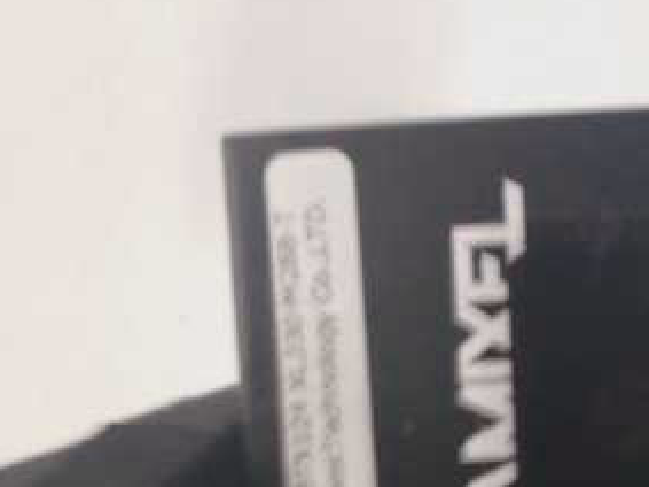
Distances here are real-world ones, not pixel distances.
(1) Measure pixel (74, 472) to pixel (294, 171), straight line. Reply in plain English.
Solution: distance from pixel (74, 472) to pixel (294, 171) is roughly 3.2 centimetres
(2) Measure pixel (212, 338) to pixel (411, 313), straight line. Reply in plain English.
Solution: distance from pixel (212, 338) to pixel (411, 313) is roughly 7.0 centimetres
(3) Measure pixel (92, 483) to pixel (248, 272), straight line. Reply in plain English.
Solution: distance from pixel (92, 483) to pixel (248, 272) is roughly 2.6 centimetres
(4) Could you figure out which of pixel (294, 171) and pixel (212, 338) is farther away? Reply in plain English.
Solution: Of pixel (294, 171) and pixel (212, 338), the one farther from the camera is pixel (212, 338).
